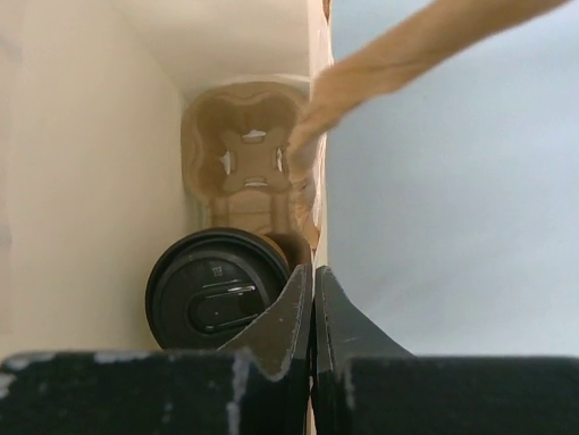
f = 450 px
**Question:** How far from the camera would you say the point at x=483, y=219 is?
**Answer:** 39.1 centimetres

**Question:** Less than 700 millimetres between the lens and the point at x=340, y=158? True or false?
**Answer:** true

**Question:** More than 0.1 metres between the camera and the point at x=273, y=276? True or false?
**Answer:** true

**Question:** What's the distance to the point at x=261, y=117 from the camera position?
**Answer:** 39.4 centimetres

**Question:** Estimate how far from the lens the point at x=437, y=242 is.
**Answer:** 39.1 centimetres

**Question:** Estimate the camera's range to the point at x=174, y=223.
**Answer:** 36.7 centimetres

